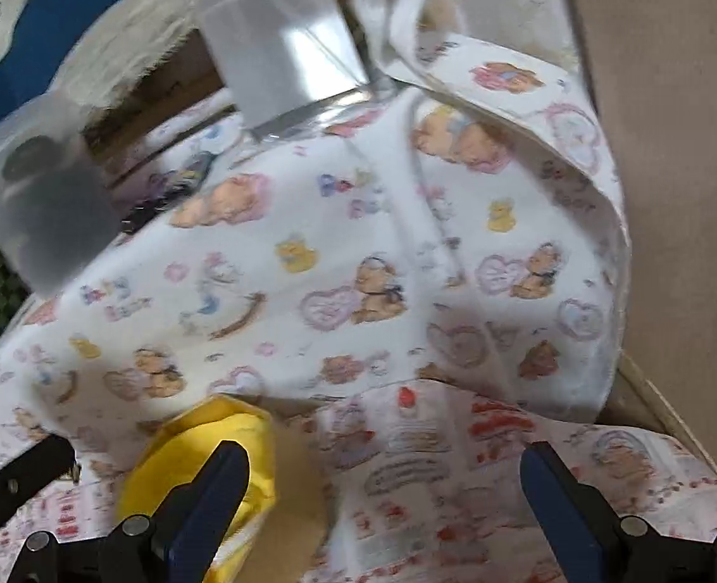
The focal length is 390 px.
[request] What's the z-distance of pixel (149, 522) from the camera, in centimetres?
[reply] 6.4 cm.
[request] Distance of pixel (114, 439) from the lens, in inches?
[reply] 8.4 in.
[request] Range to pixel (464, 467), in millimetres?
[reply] 179 mm.
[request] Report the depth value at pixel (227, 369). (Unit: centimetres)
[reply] 20.2 cm.
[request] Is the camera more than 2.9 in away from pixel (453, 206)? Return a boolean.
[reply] True
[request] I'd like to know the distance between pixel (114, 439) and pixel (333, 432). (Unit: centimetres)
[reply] 15.6 cm.
